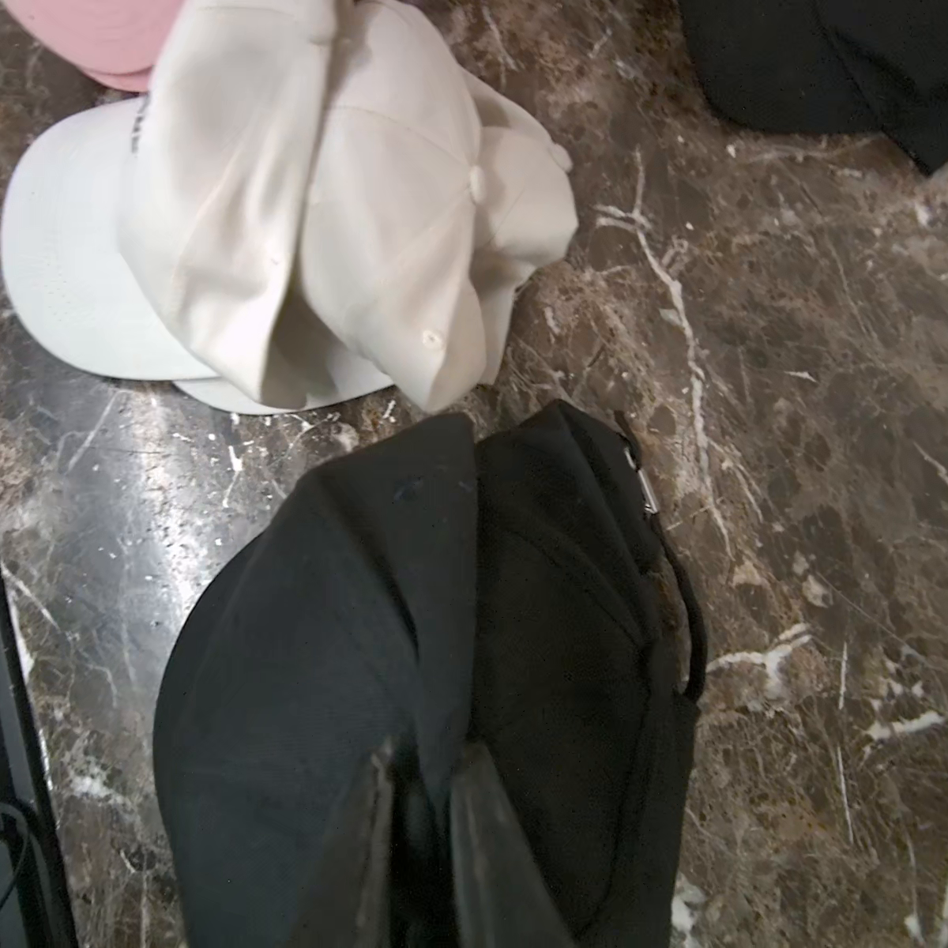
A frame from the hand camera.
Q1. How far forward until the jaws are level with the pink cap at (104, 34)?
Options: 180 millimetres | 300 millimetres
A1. 300 millimetres

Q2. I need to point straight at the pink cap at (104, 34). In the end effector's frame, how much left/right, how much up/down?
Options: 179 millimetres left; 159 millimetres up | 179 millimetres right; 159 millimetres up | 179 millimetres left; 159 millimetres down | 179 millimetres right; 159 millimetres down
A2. 179 millimetres left; 159 millimetres up

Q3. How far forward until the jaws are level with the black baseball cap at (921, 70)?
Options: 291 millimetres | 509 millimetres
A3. 291 millimetres

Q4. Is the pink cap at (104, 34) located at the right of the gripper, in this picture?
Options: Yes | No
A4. No

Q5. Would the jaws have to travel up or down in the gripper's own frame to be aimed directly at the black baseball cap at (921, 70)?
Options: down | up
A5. up

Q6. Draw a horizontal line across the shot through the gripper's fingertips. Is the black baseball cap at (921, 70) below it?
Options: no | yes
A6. no

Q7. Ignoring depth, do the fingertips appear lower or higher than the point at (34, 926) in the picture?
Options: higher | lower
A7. higher

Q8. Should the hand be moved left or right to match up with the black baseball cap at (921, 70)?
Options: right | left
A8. right

